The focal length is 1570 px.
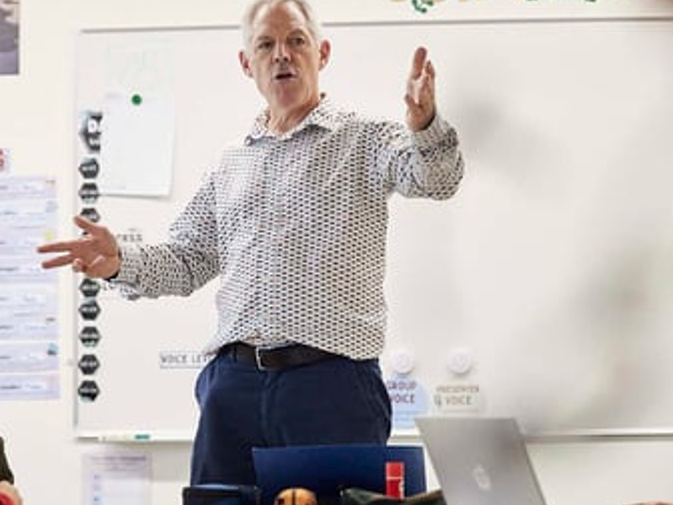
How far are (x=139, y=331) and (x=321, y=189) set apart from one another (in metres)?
1.48

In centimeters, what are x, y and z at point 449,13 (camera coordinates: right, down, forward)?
(33, -70, 464)

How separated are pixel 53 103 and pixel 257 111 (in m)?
0.62

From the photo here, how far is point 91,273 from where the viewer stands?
3162mm

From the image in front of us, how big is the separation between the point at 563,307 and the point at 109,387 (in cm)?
429

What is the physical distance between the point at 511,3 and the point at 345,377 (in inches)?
73.7

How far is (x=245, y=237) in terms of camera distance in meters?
3.26

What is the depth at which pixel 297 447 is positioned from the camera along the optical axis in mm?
2786

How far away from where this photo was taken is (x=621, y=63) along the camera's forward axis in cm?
455

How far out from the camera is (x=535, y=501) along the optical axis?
2110 mm

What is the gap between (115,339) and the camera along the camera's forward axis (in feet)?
15.0

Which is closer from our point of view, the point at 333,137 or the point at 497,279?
the point at 333,137

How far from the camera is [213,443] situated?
3099mm

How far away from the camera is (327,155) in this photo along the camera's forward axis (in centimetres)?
326

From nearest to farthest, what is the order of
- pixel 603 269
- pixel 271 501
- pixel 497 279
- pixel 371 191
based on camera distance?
pixel 603 269
pixel 271 501
pixel 371 191
pixel 497 279

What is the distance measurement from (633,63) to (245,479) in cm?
201

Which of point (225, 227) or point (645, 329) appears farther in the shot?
point (225, 227)

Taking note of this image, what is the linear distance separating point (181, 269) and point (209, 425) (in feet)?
1.42

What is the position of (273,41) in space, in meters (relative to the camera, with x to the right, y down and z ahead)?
(-0.13, -0.44, 3.27)

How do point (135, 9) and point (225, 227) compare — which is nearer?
point (225, 227)

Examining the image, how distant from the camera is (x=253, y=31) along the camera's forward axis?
3.29m

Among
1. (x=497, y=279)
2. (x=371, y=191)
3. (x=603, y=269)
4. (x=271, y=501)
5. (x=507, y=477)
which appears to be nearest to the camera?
(x=603, y=269)

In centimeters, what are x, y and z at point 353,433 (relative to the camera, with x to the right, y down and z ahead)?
(3, 36, 308)
